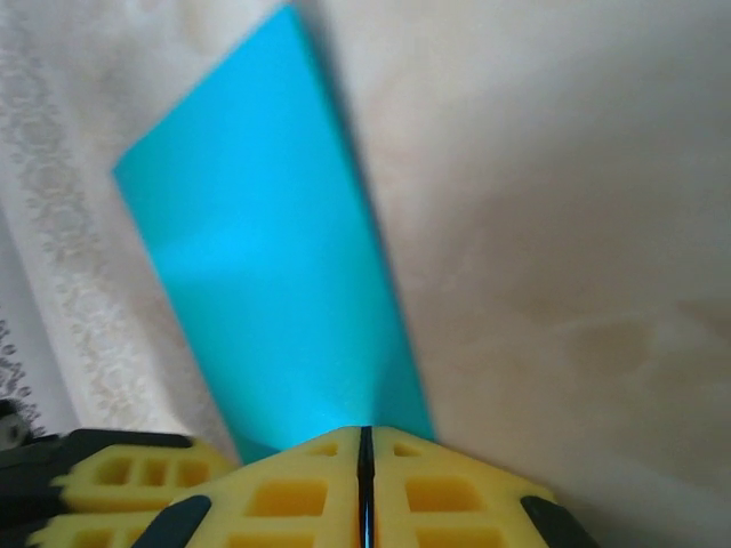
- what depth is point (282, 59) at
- Approximately 80 millimetres.
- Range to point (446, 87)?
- 60 millimetres, roughly.
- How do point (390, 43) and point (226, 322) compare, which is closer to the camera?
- Point (390, 43).
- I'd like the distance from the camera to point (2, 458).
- 134 millimetres from the camera.
